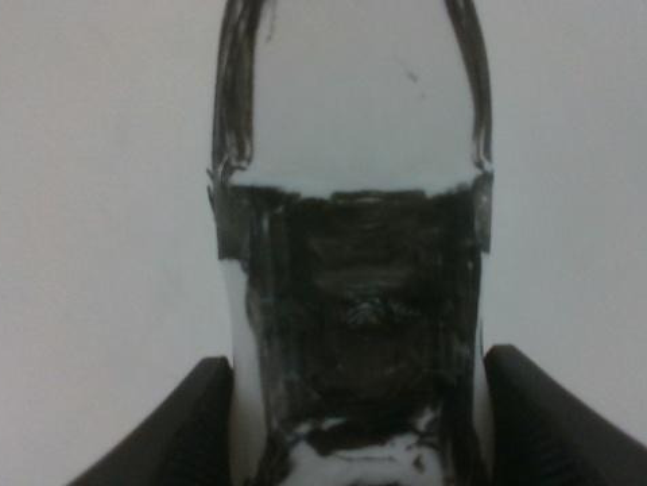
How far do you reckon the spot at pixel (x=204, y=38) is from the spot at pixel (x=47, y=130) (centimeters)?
About 5.7 cm

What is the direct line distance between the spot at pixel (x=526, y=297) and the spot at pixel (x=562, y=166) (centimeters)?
About 5.0 cm

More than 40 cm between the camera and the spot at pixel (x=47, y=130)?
Nope

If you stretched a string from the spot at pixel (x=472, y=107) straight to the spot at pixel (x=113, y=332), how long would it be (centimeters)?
About 14.5 cm

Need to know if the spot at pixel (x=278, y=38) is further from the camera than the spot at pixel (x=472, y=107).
Nope

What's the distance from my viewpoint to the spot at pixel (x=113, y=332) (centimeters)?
About 21.8 cm

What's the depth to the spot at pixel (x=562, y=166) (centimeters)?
About 21.9 cm

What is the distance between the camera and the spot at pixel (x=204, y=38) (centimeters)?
About 19.8 cm

